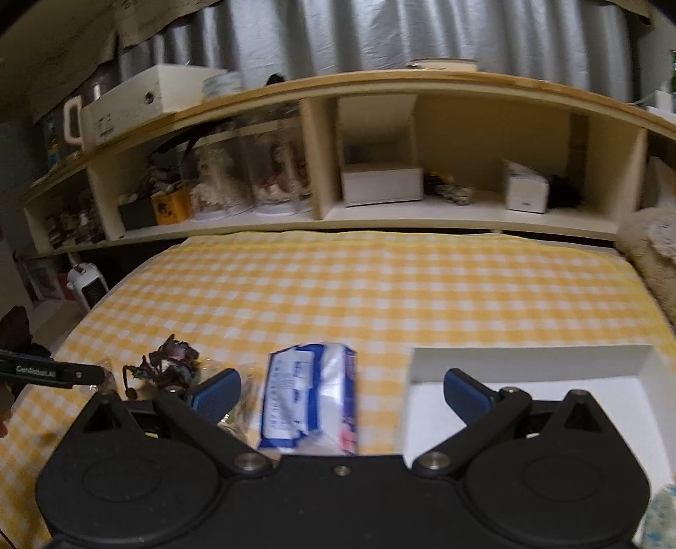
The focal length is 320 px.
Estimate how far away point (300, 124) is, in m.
0.573
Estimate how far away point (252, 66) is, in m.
0.702
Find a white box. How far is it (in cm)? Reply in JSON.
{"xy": [367, 183], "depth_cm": 64.1}
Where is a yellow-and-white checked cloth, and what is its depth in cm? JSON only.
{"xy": [245, 296], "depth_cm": 46.9}
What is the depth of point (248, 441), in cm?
28.1
